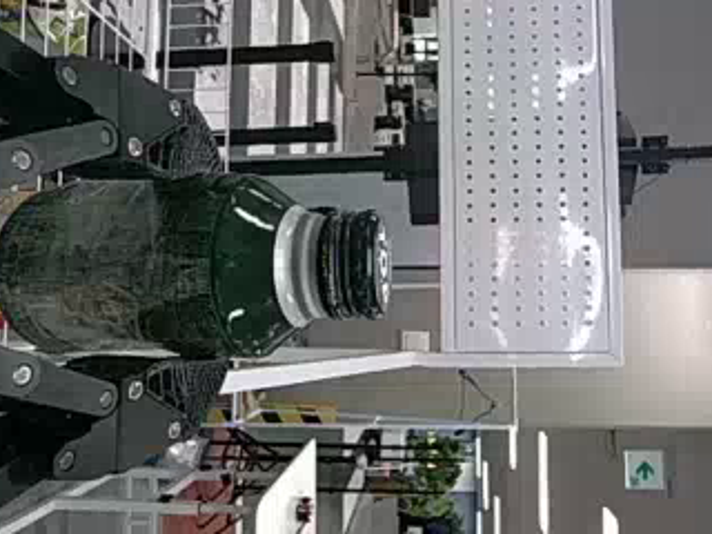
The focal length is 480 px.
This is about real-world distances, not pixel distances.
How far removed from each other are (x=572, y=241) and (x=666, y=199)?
238.5 cm

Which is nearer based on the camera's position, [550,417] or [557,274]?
[557,274]

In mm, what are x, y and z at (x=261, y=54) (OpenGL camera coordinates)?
(-347, 790, -1815)

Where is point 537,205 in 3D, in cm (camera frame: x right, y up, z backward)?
(19.7, 6.6, -50.9)

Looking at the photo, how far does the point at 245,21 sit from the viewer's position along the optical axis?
10.491ft

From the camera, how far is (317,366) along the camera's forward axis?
40.3 centimetres

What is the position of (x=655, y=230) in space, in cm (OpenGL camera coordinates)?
(156.9, 19.2, -240.6)

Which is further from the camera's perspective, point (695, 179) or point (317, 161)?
point (695, 179)

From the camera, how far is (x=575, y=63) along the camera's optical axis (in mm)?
512

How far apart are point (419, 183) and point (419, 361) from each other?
1.049 m

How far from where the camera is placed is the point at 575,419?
2.019 m

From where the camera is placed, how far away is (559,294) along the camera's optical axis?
49.3 centimetres

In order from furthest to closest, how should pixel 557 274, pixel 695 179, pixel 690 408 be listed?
pixel 695 179 → pixel 690 408 → pixel 557 274

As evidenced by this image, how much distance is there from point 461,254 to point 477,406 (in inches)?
67.57

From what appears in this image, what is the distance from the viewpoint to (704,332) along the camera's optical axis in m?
1.948

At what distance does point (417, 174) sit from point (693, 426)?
1.624 metres

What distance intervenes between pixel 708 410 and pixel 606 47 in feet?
6.693

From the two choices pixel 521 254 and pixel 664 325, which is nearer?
pixel 521 254

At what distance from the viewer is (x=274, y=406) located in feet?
7.154

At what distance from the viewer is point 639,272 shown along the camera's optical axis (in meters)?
2.024

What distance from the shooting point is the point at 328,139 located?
178.5 centimetres

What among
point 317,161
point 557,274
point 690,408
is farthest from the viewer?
point 690,408

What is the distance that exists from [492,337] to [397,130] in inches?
358.52
